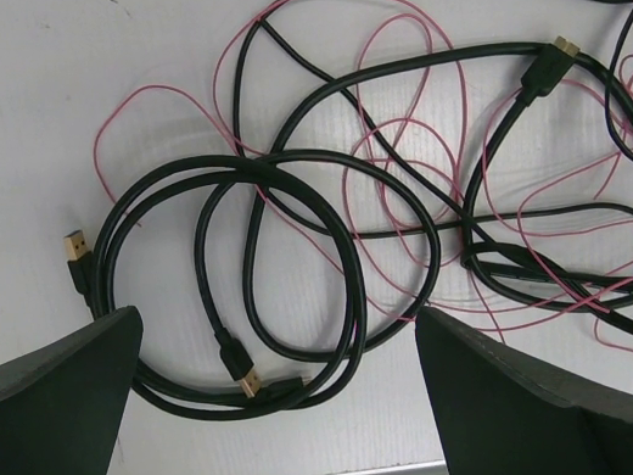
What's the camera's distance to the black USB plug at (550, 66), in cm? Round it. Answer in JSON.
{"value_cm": 22}
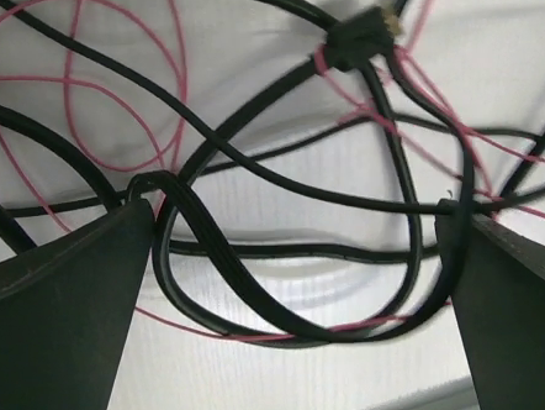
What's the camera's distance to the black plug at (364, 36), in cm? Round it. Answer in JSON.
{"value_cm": 16}
